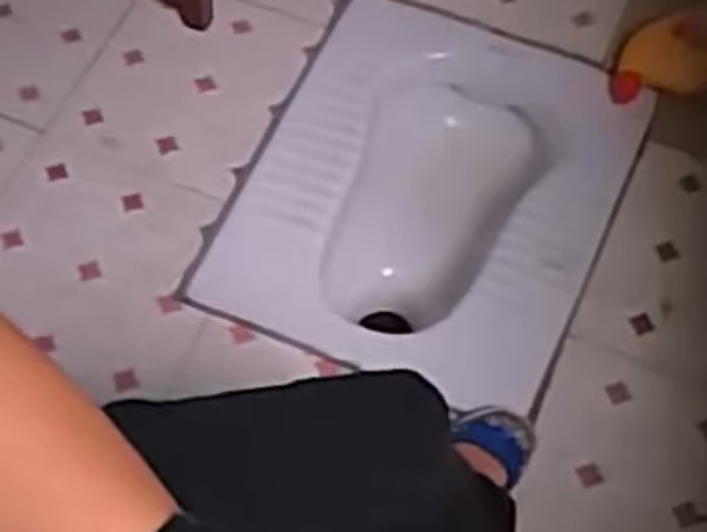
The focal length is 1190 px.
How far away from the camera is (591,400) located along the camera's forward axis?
129.5 cm

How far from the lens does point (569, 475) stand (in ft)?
4.129

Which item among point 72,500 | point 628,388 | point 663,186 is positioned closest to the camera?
point 72,500

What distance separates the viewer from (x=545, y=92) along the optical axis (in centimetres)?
152.3

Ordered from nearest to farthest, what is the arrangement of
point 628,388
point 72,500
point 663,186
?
1. point 72,500
2. point 628,388
3. point 663,186

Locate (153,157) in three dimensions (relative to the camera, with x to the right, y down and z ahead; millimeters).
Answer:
(-241, -131, 1423)

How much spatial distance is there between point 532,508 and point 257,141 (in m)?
0.541

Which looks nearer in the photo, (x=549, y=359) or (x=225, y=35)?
(x=549, y=359)

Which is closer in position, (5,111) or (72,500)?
(72,500)

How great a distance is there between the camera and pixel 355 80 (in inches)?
58.52

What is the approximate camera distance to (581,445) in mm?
1271

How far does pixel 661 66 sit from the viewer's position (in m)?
1.507

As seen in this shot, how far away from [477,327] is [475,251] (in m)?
0.206

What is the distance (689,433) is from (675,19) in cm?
53.3

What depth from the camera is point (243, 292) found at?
1343 mm

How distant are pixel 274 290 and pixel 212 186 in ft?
0.515

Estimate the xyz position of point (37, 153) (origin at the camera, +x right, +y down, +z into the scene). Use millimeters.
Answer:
(-380, -135, 1411)

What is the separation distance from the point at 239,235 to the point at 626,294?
44.8 cm

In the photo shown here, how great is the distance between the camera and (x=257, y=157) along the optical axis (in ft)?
4.674

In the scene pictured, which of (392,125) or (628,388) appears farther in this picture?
(392,125)

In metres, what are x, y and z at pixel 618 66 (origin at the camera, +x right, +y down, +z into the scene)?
(0.333, -0.252, 1.509)

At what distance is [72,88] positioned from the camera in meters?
1.465

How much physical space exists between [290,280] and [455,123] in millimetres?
349
